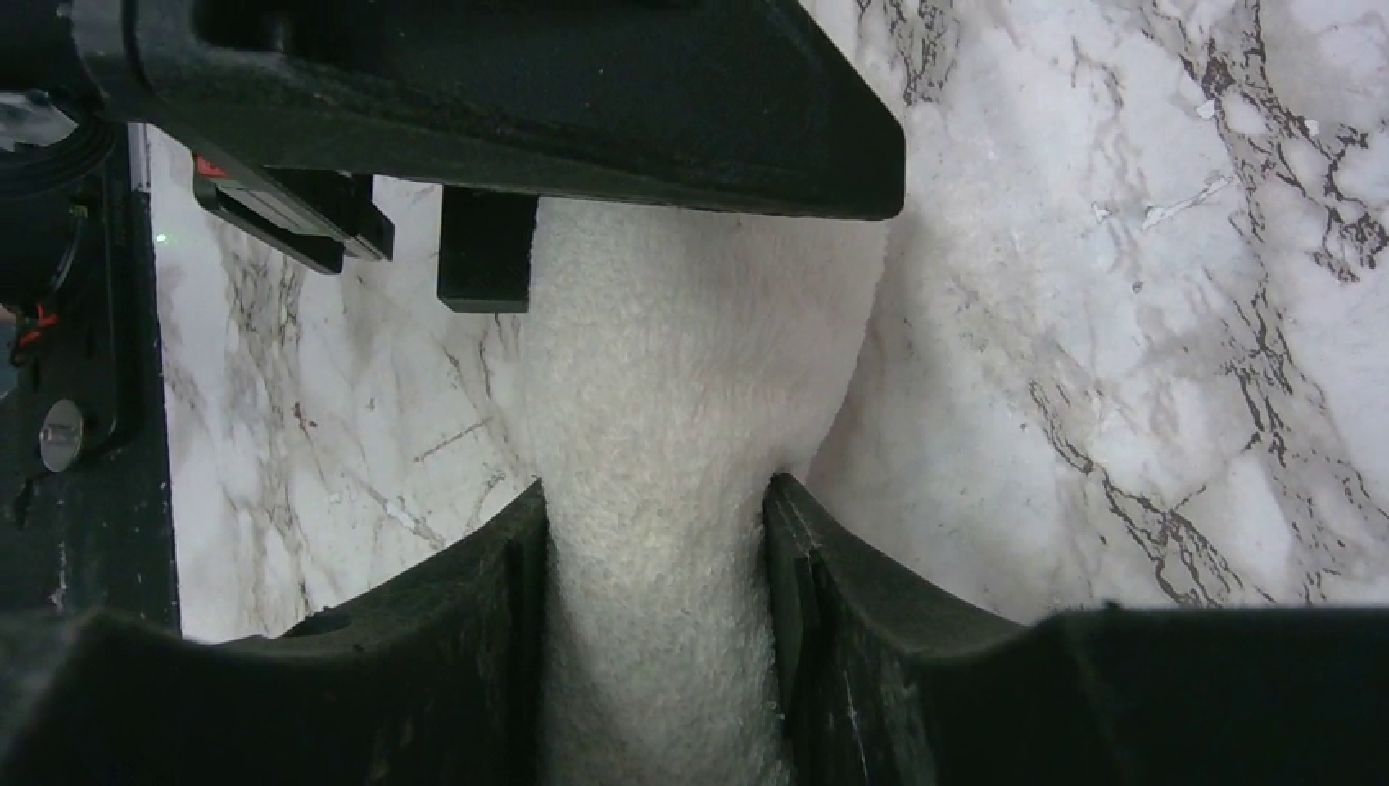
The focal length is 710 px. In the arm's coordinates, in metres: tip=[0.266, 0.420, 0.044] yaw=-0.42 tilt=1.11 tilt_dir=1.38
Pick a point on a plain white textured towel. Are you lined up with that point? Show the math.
Plain white textured towel: pixel (696, 320)
Where the gripper would land if it went straight down: (667, 485)
Error right in the picture: about 0.022 m
Error up in the picture: about 0.024 m
Picture right, in the arm's axes = (cos(yaw), sin(yaw)) = (cos(-0.42), sin(-0.42)) = (0.913, -0.408)
Picture up, in the arm's axes = (-sin(yaw), cos(yaw)) = (0.408, 0.913)
Move = error right * picture right + error up * picture up = 0.022 * (0.913, -0.408) + 0.024 * (0.408, 0.913) = (0.030, 0.013) m
Goal = tip + move = (0.266, 0.420) + (0.030, 0.013) = (0.296, 0.433) m
Distance to move = sqrt(0.030^2 + 0.013^2) = 0.033 m
Lined up (within 0.02 m)? 0.033 >= 0.02, so no
